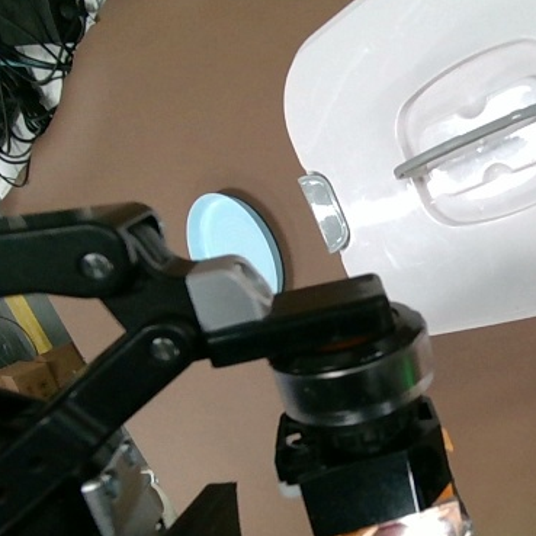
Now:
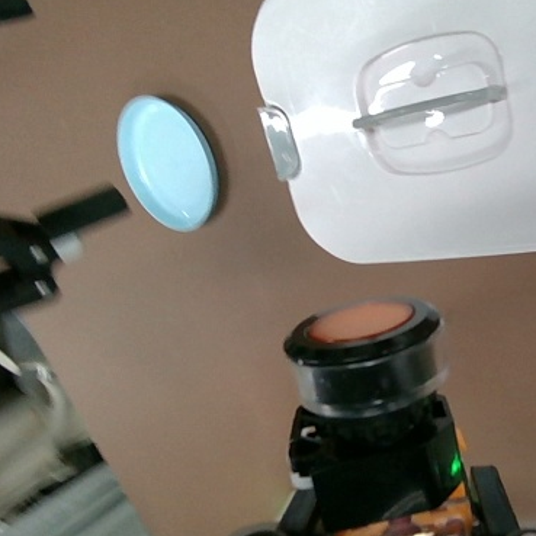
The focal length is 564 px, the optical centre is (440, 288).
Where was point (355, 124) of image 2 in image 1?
[397, 173]
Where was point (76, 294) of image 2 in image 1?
[165, 398]
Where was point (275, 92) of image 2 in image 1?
[313, 157]
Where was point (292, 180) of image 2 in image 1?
[344, 251]
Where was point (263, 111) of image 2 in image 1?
[304, 180]
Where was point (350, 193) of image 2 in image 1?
[407, 256]
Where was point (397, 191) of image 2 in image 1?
[459, 245]
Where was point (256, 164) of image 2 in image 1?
[317, 244]
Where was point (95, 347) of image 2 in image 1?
[186, 451]
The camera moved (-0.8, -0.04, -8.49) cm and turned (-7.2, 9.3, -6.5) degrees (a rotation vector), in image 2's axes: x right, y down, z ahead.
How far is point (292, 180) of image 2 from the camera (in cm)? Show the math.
Same point in image 1: (344, 251)
Lens distortion: small
With the camera's turn undone = (344, 251) rotated by (7.2, -9.3, 6.5) degrees = (253, 159)
Disparity in x = 253 − 292 = -39 px
Pixels from centre = 253 − 440 = -187 px
Depth = (focal length × move right − pixels from centre × move ahead) / disparity = (564 × (-0.8) − (-187) × (-8.49)) / (-39) = (-451.2 − 1587.63) / (-39) = -2038.83 / (-39) = 52.3 cm
